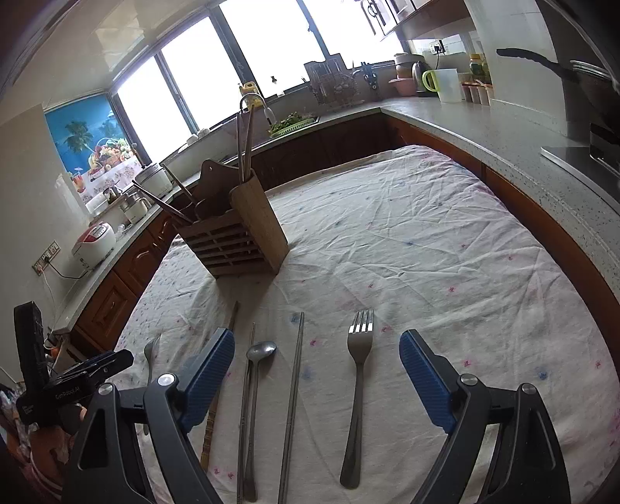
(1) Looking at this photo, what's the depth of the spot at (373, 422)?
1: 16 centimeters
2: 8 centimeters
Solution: 1
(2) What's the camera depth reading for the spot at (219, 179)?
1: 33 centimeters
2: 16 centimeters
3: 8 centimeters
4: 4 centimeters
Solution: 1
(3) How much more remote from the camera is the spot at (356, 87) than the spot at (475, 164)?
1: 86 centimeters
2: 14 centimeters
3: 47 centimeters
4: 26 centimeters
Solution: 1
